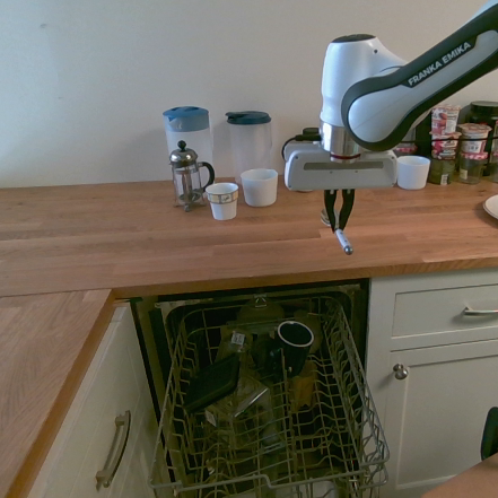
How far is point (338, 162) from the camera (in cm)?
77.4
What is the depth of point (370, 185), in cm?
80.6
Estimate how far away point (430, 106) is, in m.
0.564
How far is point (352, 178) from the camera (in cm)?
79.3
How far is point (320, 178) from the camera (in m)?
0.785
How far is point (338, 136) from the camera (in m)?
0.722
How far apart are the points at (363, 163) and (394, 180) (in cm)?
6.8
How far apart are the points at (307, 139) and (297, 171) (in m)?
0.056
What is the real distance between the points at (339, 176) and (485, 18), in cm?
35.1
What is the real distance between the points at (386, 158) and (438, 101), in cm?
22.3
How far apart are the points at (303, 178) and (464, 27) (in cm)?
35.7
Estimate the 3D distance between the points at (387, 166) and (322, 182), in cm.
11.8
